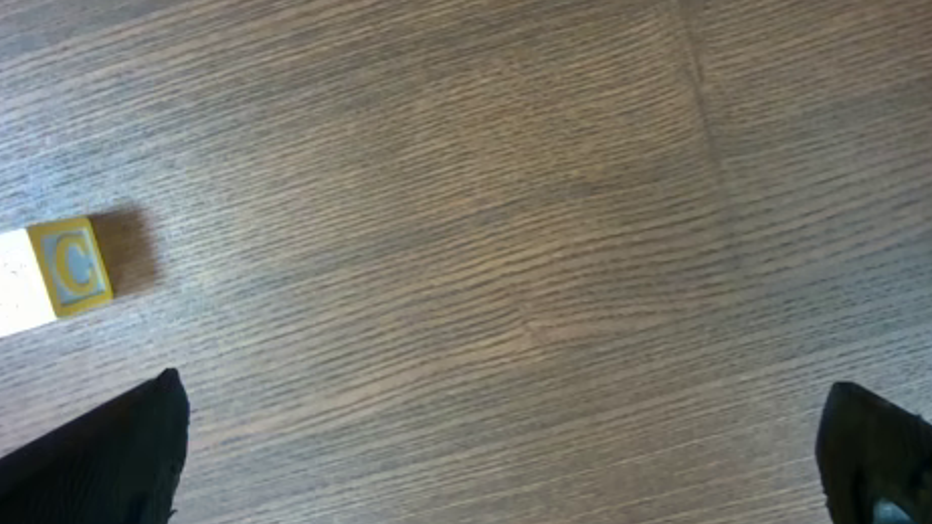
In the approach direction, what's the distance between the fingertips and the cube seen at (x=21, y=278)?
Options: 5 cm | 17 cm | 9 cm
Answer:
9 cm
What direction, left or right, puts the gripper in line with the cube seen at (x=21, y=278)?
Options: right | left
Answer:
left
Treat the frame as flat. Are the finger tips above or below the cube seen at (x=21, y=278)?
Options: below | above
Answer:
below
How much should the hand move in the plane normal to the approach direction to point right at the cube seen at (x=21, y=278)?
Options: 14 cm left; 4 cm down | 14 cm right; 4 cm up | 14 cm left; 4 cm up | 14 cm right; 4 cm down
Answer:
14 cm left; 4 cm down
